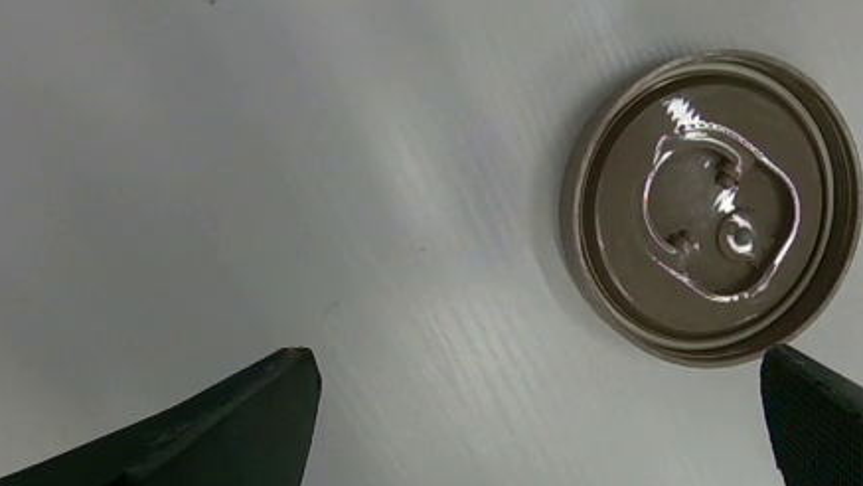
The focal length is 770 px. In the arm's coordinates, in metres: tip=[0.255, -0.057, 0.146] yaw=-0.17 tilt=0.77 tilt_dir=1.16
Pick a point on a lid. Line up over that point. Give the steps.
Lid: pixel (711, 182)
Spot straight below the gripper: (452, 276)
Gap right in the image ≈ 0.098 m
Gap up in the image ≈ 0.032 m
Image right, in the arm's axes = (cos(yaw), sin(yaw)) = (cos(-0.17), sin(-0.17)) = (0.986, -0.169)
Image up, in the arm's axes = (-sin(yaw), cos(yaw)) = (0.169, 0.986)
Move = gap right × image right + gap up × image up = 0.098 × (0.986, -0.169) + 0.032 × (0.169, 0.986) = (0.102, 0.015) m
Target = tip + move = (0.255, -0.057) + (0.102, 0.015) = (0.357, -0.042) m
Distance to move = √(0.102² + 0.015²) = 0.103 m
Lined up already (within 0.02 m)? 0.103 ≥ 0.02, so no
